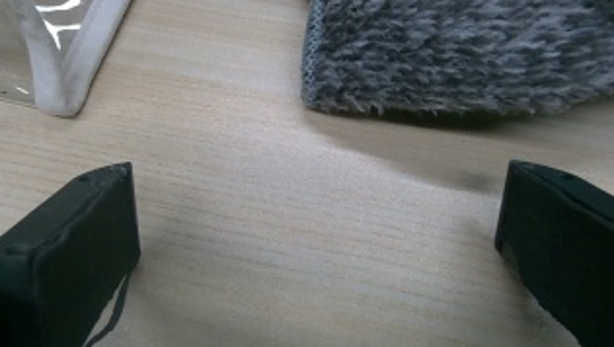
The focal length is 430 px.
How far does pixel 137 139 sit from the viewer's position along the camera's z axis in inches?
4.52

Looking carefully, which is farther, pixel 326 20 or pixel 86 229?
pixel 326 20

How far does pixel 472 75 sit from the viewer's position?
0.09 metres

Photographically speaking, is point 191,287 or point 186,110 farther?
point 186,110

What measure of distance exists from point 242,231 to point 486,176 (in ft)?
0.21

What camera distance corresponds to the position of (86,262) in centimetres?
6.6

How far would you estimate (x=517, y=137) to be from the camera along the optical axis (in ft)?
0.39

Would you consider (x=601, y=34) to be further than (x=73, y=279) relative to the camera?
Yes

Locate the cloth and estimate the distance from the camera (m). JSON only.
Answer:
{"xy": [490, 14], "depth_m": 0.091}

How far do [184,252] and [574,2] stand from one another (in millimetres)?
100

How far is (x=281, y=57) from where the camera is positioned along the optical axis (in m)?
0.13

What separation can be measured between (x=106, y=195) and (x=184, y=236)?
0.03 meters

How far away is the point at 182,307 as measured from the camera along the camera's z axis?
9.6cm

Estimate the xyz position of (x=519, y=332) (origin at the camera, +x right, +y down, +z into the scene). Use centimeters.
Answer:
(4.6, 3.4, 9.6)

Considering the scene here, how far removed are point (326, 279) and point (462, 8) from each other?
2.67 inches

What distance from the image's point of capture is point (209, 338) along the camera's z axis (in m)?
0.09

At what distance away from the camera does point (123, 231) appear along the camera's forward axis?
79 mm

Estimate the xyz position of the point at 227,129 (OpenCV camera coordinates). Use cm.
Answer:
(-2.2, -1.2, 11.7)
